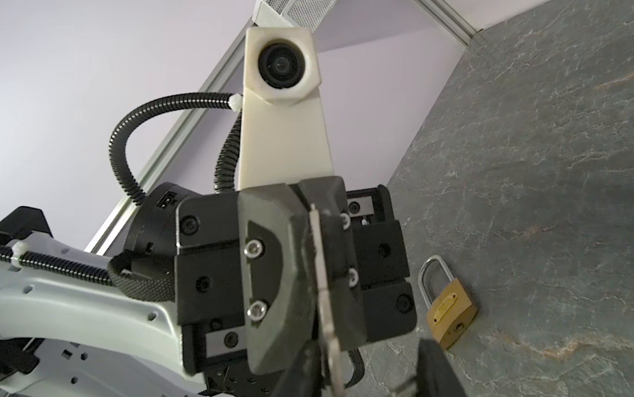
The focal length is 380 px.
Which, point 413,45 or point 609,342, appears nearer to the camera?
point 609,342

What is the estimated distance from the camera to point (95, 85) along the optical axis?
719 mm

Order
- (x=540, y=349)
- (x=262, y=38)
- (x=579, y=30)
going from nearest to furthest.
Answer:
(x=262, y=38) < (x=540, y=349) < (x=579, y=30)

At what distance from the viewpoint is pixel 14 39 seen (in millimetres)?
693

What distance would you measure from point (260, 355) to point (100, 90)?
28.59 inches

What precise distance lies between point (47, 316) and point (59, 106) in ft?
1.713

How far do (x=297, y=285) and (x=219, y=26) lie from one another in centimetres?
73.7

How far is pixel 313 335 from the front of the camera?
0.119 meters

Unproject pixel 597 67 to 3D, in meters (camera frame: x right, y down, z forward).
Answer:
(0.319, -0.138, 0.377)

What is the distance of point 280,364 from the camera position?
0.137 metres

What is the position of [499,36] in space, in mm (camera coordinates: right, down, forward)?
(342, -283, 640)

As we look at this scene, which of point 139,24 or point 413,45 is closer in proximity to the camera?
point 139,24

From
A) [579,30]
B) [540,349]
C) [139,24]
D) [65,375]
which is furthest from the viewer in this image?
[139,24]

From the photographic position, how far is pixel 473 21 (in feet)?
2.487

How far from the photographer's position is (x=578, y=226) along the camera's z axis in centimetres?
31.4

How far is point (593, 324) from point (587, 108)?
0.720ft

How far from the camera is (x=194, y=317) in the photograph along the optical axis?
176mm

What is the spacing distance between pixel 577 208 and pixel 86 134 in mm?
770

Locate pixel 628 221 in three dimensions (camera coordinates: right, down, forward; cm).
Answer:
(24.7, 1.7, 27.4)

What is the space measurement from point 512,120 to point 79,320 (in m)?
0.500

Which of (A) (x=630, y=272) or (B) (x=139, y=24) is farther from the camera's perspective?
(B) (x=139, y=24)

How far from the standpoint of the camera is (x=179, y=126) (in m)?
0.731

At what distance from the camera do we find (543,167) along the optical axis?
0.384m
